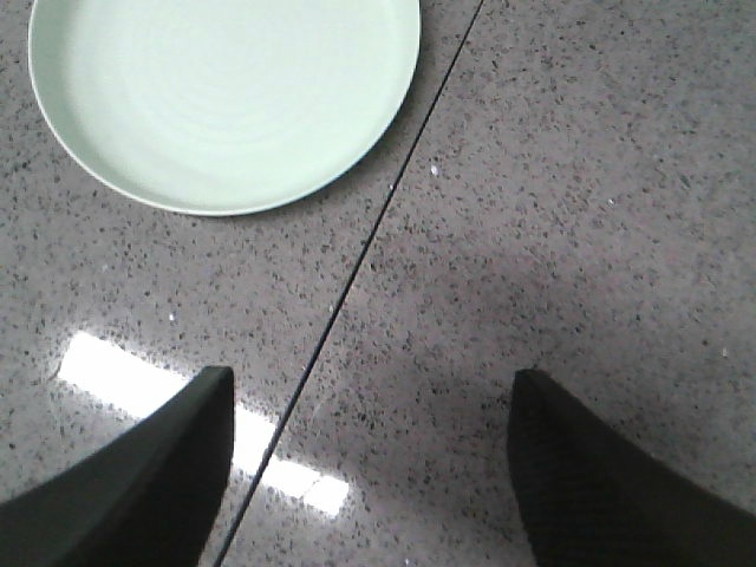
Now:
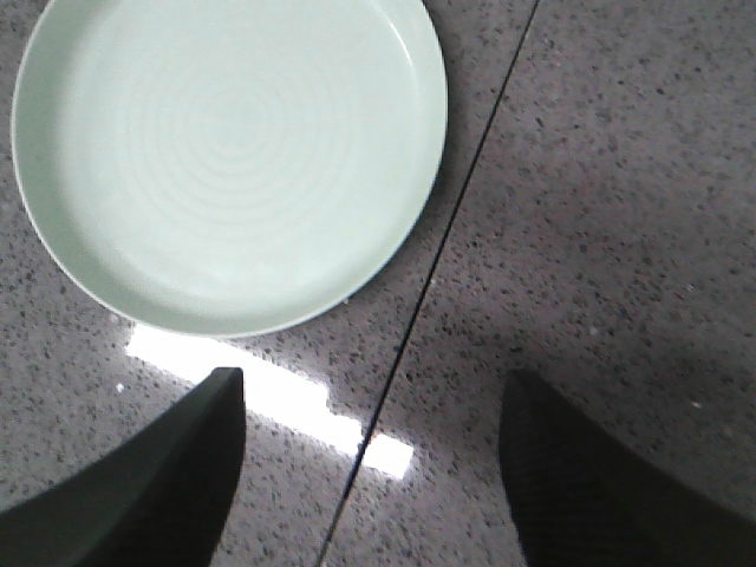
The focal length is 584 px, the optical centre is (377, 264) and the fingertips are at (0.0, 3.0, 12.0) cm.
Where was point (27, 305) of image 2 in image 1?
[21, 191]
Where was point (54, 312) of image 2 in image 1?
[46, 198]
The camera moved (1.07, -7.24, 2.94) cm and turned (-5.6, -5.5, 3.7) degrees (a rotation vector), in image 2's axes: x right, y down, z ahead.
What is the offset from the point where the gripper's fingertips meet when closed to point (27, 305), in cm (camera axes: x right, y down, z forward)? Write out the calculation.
Match in image 1: (21, 191)
Lens distortion: small
Without the rotation = (21, 191) rotated by (5.6, 5.5, -3.7) degrees = (84, 158)
Shift in y = 158 − 305 = -147 px
Pixels from centre = 158 − 264 = -106 px
Depth = (focal length × move down − pixels from centre × move ahead) / shift = (584 × (-7.24) − (-106) × 2.94) / (-147) = (-4228.16 − (-311.64)) / (-147) = -3916.52 / (-147) = 26.6 cm
Right of the camera ≈ -15.7 cm
Down from the camera ≈ 1.8 cm
Offset = (right, down, depth) − fingertips = (-15.7, 1.8, 26.6) − (0.0, 3.0, 12.0) = (-15.7, -1.2, 14.6) cm
Between the fingers? no
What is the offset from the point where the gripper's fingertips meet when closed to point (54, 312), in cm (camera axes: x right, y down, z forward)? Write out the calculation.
Match in image 1: (46, 198)
Lens distortion: small
Without the rotation = (46, 198) rotated by (5.6, 5.5, -3.7) degrees = (107, 163)
Shift in y = 163 − 312 = -149 px
Pixels from centre = 163 − 264 = -101 px
Depth = (focal length × move down − pixels from centre × move ahead) / shift = (584 × (-7.24) − (-101) × 2.94) / (-149) = (-4228.16 − (-296.94)) / (-149) = -3931.22 / (-149) = 26.4 cm
Right of the camera ≈ -14.4 cm
Down from the camera ≈ 2.1 cm
Offset = (right, down, depth) − fingertips = (-14.4, 2.1, 26.4) − (0.0, 3.0, 12.0) = (-14.4, -0.9, 14.4) cm
Between the fingers? no
